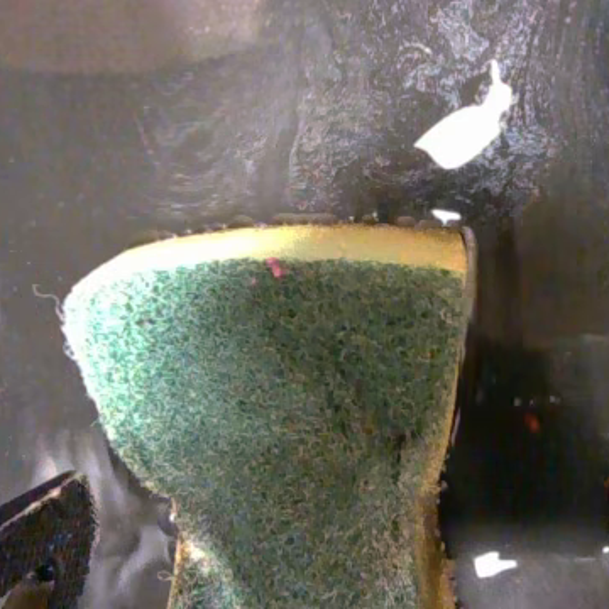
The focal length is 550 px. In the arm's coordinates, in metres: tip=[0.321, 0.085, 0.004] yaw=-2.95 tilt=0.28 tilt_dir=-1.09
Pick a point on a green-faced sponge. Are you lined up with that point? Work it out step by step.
Green-faced sponge: pixel (285, 389)
Spot straight below the gripper: (355, 497)
Offset right in the image ≈ -0.011 m
Offset up in the image ≈ 0.020 m
Image right, in the arm's axes = (cos(yaw), sin(yaw)) = (cos(-2.95), sin(-2.95)) = (-0.982, -0.190)
Image up, in the arm's axes = (-sin(yaw), cos(yaw)) = (0.190, -0.982)
Move = offset right * image right + offset up * image up = -0.011 * (-0.982, -0.190) + 0.020 * (0.190, -0.982) = (0.015, -0.018) m
Target = tip + move = (0.321, 0.085) + (0.015, -0.018) = (0.336, 0.067) m
Length of the move = sqrt(0.015^2 + (-0.018)^2) = 0.023 m
Lined up (within 0.02 m)? 0.023 >= 0.02, so no
